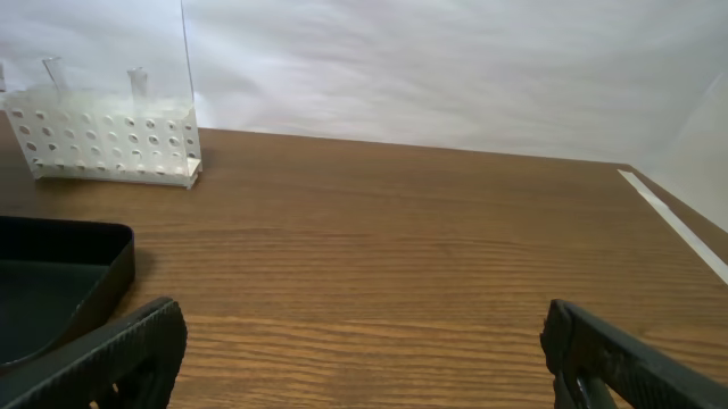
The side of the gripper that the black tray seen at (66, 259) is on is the left.
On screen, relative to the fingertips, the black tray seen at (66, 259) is higher.
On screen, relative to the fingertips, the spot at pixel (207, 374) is lower.
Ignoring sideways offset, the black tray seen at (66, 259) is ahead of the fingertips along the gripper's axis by 6.2 inches.
